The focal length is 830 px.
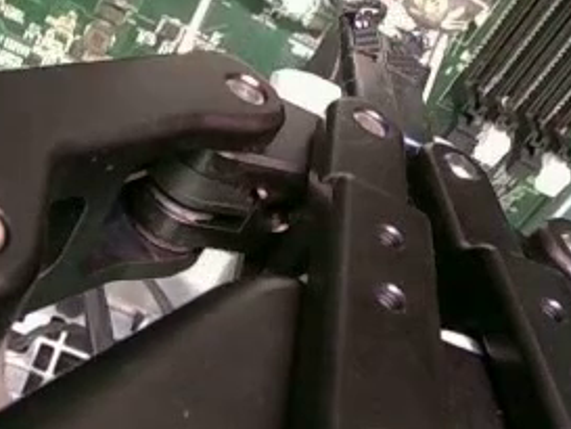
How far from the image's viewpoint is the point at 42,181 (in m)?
0.082

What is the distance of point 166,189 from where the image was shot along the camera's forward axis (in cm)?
11.1

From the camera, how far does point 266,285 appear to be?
3.52 inches

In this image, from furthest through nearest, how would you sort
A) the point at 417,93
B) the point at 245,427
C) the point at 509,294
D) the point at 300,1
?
the point at 300,1
the point at 417,93
the point at 509,294
the point at 245,427

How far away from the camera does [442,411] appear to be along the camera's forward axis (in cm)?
7.6

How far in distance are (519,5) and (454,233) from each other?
12.0 centimetres

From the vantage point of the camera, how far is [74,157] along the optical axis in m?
0.089

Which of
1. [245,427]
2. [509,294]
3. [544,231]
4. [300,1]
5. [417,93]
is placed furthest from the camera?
[300,1]

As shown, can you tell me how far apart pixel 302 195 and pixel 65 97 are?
37 millimetres

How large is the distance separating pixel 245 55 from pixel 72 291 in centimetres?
13.4

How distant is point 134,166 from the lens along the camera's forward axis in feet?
0.337

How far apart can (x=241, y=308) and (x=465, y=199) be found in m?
0.049

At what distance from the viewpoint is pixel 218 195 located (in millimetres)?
112

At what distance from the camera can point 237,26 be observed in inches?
8.74

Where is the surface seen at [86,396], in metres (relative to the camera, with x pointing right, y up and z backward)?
(-0.016, -0.014, -0.068)

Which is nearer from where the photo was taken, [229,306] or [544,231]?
[229,306]

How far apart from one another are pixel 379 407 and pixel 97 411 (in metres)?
0.023

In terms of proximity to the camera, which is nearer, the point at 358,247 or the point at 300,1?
the point at 358,247

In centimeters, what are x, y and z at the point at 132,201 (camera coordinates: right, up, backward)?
(-2.0, 0.2, -11.3)

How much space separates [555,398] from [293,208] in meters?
0.046

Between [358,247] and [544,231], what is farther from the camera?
[544,231]

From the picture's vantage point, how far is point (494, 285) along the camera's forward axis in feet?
0.330

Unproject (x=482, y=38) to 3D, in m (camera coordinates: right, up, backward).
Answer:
(0.053, 0.048, -0.220)
